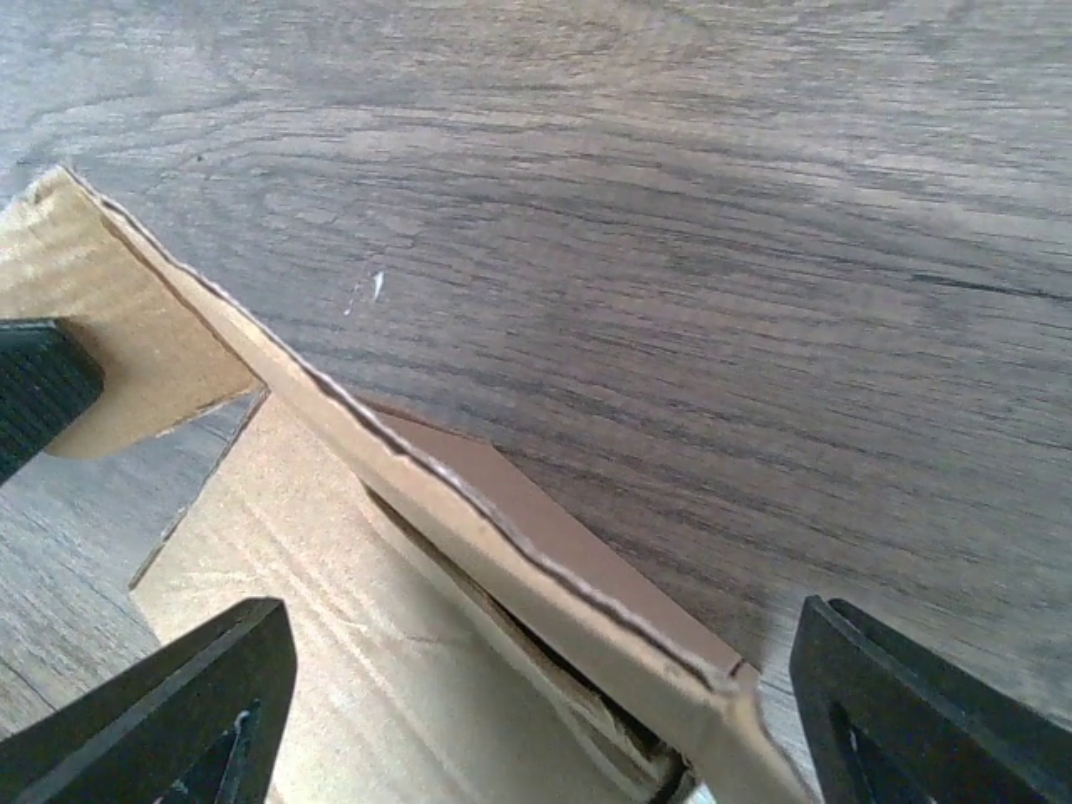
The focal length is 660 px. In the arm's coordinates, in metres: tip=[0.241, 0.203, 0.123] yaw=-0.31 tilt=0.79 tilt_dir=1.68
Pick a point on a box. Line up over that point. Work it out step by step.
Box: pixel (489, 657)
Where the gripper would land: (679, 611)
Offset right in the image ≈ -0.014 m
Offset up in the image ≈ -0.005 m
Image right, in the arm's axes = (cos(yaw), sin(yaw)) = (cos(-0.31), sin(-0.31)) = (0.952, -0.305)
Image up, in the arm's axes = (-sin(yaw), cos(yaw)) = (0.305, 0.952)
Move = offset right · image right + offset up · image up = -0.014 · (0.952, -0.305) + (-0.005) · (0.305, 0.952) = (-0.015, 0.000) m
New position = tip + move = (0.241, 0.203) + (-0.015, 0.000) = (0.226, 0.203) m
Distance to move = √((-0.015)² + 0.000²) = 0.015 m
Lined up before moving (within 0.02 m)? 0.015 < 0.02, so yes
